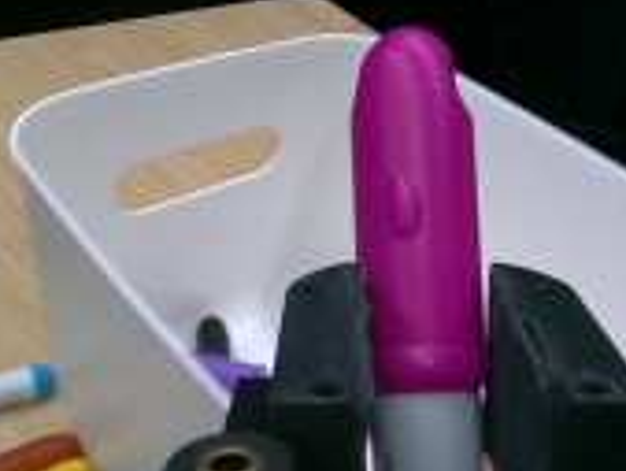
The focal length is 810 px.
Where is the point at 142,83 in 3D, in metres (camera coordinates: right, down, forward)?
(-0.063, -0.057, 0.309)

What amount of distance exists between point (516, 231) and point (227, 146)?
10.44 inches

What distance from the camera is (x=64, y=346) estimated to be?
0.300 metres

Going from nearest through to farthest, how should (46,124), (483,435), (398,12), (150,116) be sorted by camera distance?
(483,435) < (46,124) < (150,116) < (398,12)

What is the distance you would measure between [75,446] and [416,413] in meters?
0.272

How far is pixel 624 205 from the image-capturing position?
0.972 feet

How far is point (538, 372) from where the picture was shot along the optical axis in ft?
0.259

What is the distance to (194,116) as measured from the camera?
0.333 m

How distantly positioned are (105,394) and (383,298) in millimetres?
193

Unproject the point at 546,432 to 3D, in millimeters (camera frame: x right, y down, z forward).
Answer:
(22, 19, 75)

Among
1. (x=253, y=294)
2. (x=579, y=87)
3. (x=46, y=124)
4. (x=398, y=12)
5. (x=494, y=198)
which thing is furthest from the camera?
(x=579, y=87)

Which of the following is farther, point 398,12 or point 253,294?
point 398,12

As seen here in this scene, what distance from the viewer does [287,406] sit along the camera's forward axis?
73mm

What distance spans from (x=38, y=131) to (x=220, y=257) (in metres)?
0.122

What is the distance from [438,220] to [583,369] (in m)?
0.033

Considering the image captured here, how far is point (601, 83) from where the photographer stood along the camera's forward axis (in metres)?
1.767

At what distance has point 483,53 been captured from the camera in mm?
1859

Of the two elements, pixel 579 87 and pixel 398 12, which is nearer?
pixel 398 12

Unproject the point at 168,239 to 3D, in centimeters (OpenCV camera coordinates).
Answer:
(-6.3, 0.2, 35.8)

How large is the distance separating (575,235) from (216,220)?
15.8 centimetres

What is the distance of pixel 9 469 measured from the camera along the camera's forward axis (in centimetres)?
32.2

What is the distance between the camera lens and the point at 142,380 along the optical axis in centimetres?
23.3

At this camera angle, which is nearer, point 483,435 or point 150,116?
point 483,435
